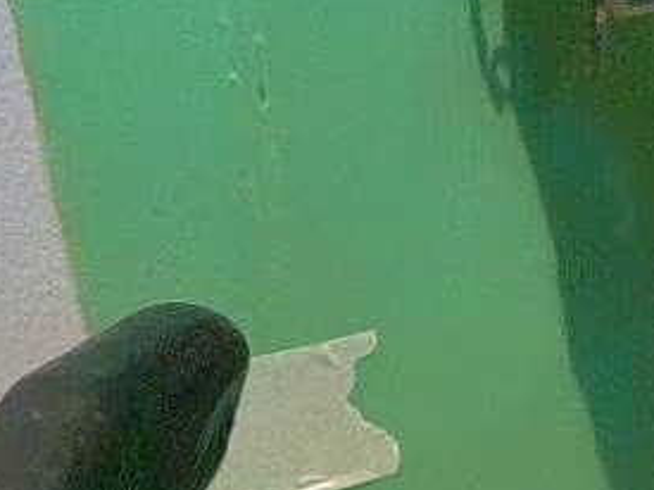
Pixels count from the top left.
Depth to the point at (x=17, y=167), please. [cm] 21.6 centimeters
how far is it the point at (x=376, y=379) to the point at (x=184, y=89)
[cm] 8.4 centimeters
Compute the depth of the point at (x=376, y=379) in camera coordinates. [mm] 240 millimeters
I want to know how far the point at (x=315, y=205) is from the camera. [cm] 22.3 centimeters
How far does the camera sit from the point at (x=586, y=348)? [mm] 247 millimeters
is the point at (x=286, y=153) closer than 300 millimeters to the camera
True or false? true
